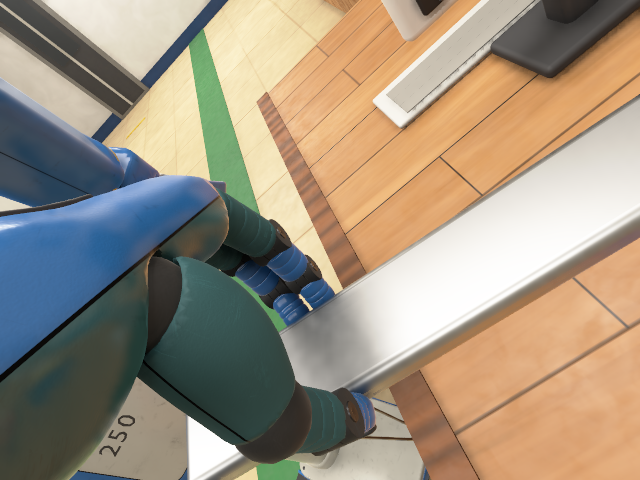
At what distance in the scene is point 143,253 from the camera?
7.9cm

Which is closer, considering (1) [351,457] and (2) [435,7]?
(2) [435,7]

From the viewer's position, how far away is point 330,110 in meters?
1.01

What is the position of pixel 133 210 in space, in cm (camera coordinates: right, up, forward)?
(-4.2, 0.7, 8.7)

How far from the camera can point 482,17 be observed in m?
0.78

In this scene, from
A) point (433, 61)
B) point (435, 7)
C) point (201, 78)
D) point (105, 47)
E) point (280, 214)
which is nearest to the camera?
point (435, 7)

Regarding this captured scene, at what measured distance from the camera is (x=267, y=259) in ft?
0.56

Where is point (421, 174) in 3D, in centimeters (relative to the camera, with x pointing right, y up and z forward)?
(18.3, 11.8, 69.9)

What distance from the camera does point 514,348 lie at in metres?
0.47

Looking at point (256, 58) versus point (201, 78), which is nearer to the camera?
point (256, 58)

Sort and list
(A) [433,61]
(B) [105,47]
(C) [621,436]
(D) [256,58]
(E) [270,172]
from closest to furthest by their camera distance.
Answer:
(C) [621,436], (A) [433,61], (E) [270,172], (D) [256,58], (B) [105,47]

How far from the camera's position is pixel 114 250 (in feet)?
0.24

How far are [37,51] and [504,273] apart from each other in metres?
7.76

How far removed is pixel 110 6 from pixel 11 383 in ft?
24.60

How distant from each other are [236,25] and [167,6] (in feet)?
5.82

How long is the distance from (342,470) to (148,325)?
3.521 ft

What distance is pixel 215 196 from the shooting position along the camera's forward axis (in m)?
0.13

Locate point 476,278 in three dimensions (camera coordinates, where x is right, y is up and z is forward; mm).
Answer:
(61, -15, 150)

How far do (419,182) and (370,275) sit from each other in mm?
551

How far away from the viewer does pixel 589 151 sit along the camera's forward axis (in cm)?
15.6

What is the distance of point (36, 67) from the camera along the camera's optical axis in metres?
6.07

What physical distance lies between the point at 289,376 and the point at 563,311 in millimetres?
464

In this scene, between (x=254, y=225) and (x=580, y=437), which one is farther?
(x=580, y=437)
